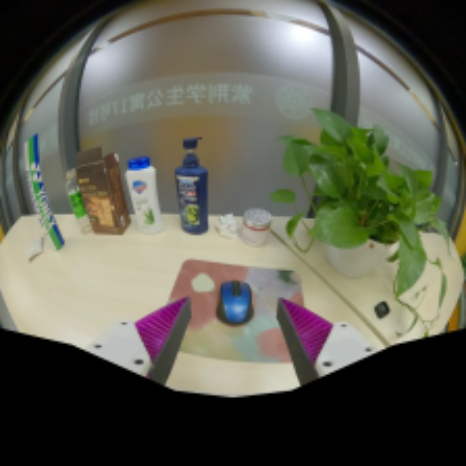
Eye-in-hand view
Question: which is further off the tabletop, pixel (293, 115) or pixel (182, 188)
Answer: Pixel (293, 115).

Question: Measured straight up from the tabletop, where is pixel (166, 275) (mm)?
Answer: 0 millimetres.

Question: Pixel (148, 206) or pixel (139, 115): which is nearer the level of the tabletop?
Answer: Pixel (148, 206).

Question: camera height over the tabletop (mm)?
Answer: 299 millimetres.

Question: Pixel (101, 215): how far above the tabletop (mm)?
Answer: 66 millimetres.

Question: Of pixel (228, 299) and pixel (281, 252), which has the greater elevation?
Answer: Pixel (228, 299).

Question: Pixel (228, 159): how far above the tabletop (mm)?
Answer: 149 millimetres.

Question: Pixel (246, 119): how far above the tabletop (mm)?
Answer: 284 millimetres.

